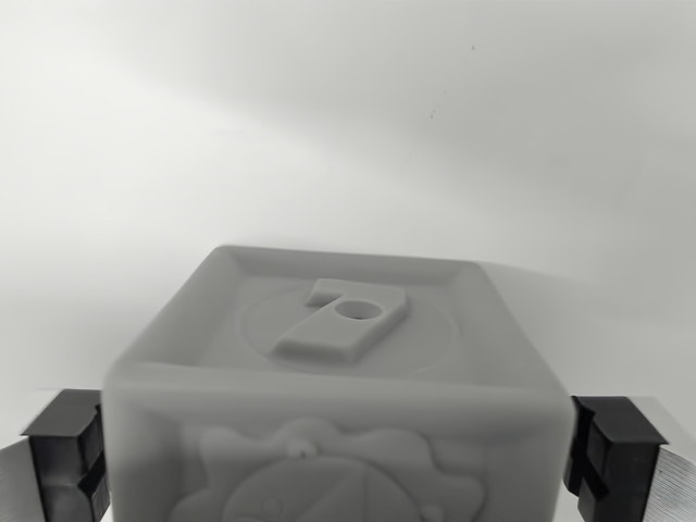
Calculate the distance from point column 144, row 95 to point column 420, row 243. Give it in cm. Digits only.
6.0

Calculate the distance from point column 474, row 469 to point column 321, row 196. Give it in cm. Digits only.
6.0

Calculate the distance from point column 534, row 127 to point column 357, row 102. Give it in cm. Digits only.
3.4

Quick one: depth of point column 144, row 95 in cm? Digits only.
10.4

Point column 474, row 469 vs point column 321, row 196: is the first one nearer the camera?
Yes.

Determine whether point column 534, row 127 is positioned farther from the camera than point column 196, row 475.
Yes.

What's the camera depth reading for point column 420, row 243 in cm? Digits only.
11.2

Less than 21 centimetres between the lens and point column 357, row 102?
Yes.

